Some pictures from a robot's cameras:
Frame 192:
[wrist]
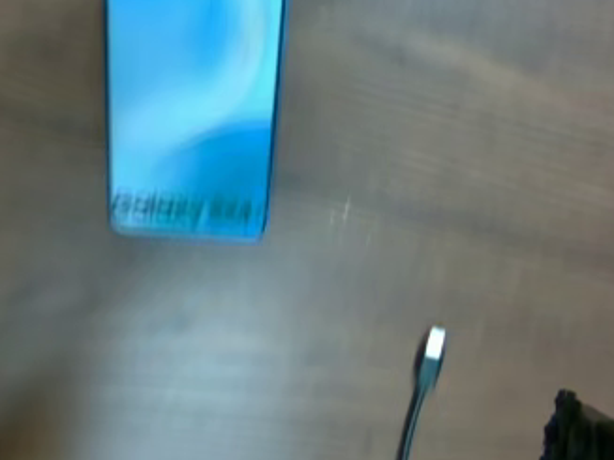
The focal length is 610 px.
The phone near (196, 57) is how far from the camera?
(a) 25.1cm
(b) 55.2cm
a
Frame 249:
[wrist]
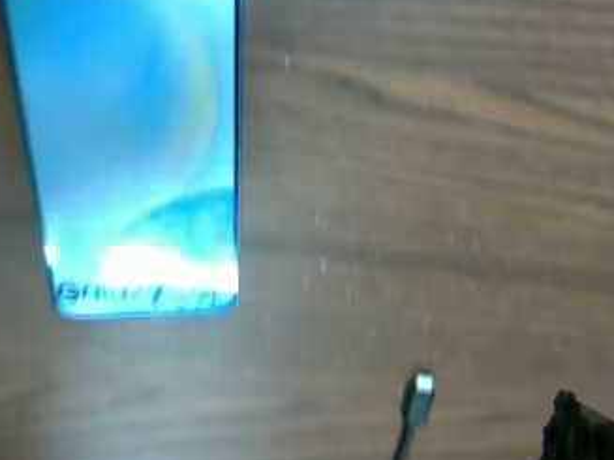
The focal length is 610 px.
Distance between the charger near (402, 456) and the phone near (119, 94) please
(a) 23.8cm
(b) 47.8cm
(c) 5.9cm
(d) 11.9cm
a
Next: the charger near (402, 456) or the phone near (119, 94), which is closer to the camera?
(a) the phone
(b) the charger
a
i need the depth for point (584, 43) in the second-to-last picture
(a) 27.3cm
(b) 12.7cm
a
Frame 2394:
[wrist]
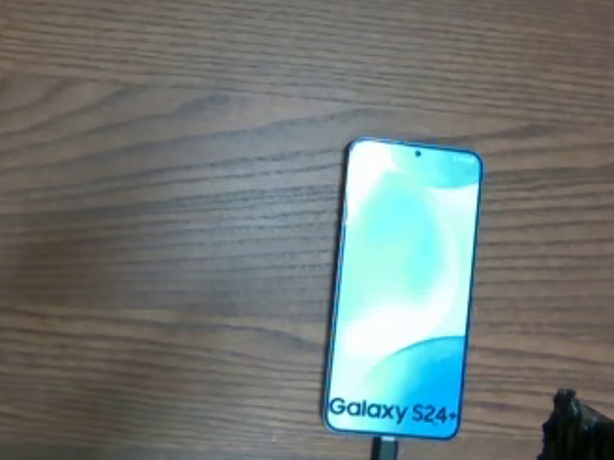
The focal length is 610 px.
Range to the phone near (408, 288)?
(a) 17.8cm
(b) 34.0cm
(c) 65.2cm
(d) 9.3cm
b
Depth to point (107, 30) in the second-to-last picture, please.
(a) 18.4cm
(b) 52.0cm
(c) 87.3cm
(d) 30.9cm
a
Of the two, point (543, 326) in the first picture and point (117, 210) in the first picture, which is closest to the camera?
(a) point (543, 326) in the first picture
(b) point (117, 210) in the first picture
b
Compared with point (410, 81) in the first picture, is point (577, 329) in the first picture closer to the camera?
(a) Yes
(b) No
b
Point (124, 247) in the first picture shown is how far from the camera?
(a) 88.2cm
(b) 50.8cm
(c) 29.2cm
c
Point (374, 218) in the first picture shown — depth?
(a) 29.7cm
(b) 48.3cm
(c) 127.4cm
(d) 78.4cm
a
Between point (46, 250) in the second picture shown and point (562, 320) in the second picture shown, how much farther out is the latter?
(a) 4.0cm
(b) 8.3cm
b
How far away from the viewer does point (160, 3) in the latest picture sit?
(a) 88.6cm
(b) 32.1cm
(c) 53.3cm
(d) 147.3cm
b
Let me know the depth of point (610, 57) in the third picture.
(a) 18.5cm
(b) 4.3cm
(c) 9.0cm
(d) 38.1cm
d
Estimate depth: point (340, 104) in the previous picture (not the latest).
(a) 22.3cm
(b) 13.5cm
a
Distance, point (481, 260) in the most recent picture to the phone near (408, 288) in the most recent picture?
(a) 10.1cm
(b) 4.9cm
b
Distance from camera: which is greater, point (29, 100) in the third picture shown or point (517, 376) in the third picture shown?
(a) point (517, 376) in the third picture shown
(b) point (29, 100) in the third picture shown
a
